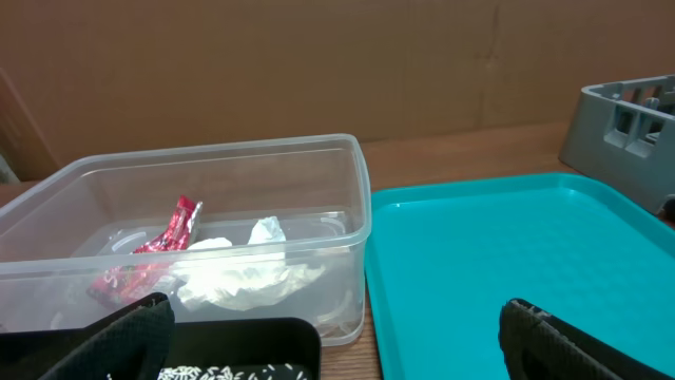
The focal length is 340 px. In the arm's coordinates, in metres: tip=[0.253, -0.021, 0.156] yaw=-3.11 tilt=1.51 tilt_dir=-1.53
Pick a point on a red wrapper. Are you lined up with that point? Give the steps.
Red wrapper: pixel (124, 284)
Where the gripper would land if lowered straight down: below the image
Offset right in the image ≈ -0.154 m
Offset up in the image ≈ 0.107 m
Image right, in the arm's axes = (cos(yaw), sin(yaw)) = (cos(-3.11), sin(-3.11)) = (-1.000, -0.032)
Image up, in the arm's axes = (-sin(yaw), cos(yaw)) = (0.032, -1.000)
Move = offset right × image right + offset up × image up = -0.154 × (-1.000, -0.032) + 0.107 × (0.032, -1.000) = (0.157, -0.102) m
New position = tip + move = (0.253, -0.021) + (0.157, -0.102) = (0.410, -0.123) m
Length of the move = √(0.157² + (-0.102)²) = 0.187 m
Lined up (within 0.02 m)? 0.187 ≥ 0.02, so no
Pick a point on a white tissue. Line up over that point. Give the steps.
White tissue: pixel (239, 285)
Where the gripper would land if lowered straight down: below the image
Offset right in the image ≈ -0.076 m
Offset up in the image ≈ 0.112 m
Image right, in the arm's axes = (cos(yaw), sin(yaw)) = (cos(-3.11), sin(-3.11)) = (-1.000, -0.032)
Image up, in the arm's axes = (-sin(yaw), cos(yaw)) = (0.032, -1.000)
Move = offset right × image right + offset up × image up = -0.076 × (-1.000, -0.032) + 0.112 × (0.032, -1.000) = (0.080, -0.110) m
New position = tip + move = (0.253, -0.021) + (0.080, -0.110) = (0.333, -0.131) m
Length of the move = √(0.080² + (-0.110)²) = 0.136 m
Lined up before the move (within 0.02 m)? 0.136 ≥ 0.02, so no
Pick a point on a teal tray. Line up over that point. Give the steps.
Teal tray: pixel (542, 239)
Where the gripper would land if lowered straight down: below the image
Offset right in the image ≈ 0.205 m
Offset up in the image ≈ 0.220 m
Image right, in the arm's axes = (cos(yaw), sin(yaw)) = (cos(-3.11), sin(-3.11)) = (-1.000, -0.032)
Image up, in the arm's axes = (-sin(yaw), cos(yaw)) = (0.032, -1.000)
Move = offset right × image right + offset up × image up = 0.205 × (-1.000, -0.032) + 0.220 × (0.032, -1.000) = (-0.198, -0.227) m
New position = tip + move = (0.253, -0.021) + (-0.198, -0.227) = (0.055, -0.248) m
Length of the move = √((-0.198)² + (-0.227)²) = 0.301 m
Lined up before the move (within 0.02 m)? 0.301 ≥ 0.02, so no
